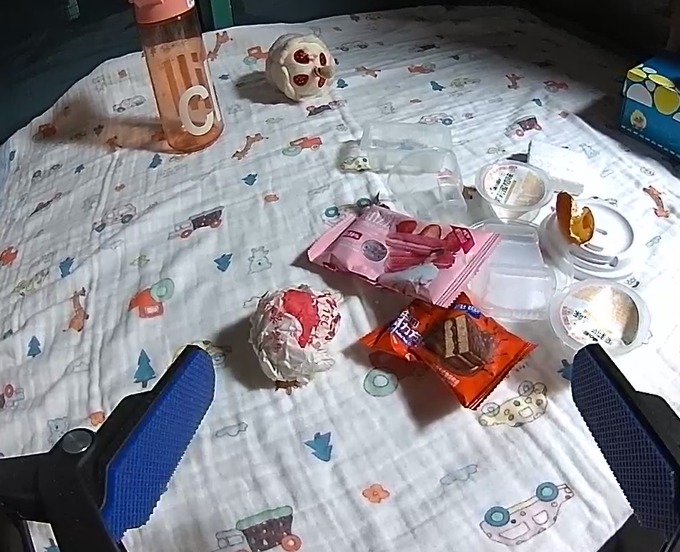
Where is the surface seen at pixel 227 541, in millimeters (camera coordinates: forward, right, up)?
(219, -69, -156)

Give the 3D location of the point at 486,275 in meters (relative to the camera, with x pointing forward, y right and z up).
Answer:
(0.278, 0.095, -0.001)

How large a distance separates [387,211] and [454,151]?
0.146 metres

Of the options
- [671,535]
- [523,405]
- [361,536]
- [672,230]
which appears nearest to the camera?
[671,535]

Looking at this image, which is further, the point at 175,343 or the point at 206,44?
the point at 206,44

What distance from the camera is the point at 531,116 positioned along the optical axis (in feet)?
1.563

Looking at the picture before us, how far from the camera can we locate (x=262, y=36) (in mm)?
635

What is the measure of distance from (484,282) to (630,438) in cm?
20.9

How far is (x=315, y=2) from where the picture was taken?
66.9 cm

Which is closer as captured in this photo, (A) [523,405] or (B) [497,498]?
(B) [497,498]

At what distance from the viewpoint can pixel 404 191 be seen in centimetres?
40.5

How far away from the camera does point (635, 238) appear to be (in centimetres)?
31.0

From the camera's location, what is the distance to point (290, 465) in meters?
0.249

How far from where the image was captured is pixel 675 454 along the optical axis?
2.32 inches

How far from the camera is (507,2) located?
2.613 ft

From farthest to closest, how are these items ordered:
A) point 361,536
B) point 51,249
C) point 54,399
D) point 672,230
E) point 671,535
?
point 51,249 → point 672,230 → point 54,399 → point 361,536 → point 671,535

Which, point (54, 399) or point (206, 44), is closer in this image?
point (54, 399)

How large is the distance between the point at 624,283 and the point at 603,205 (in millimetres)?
79

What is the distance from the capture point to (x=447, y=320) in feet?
0.903

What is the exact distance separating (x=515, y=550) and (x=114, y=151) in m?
0.592

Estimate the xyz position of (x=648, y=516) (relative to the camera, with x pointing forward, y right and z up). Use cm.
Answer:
(6.0, 5.7, -4.9)

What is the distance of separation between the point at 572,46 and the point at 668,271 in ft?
1.850

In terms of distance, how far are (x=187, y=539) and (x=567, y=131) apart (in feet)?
1.778
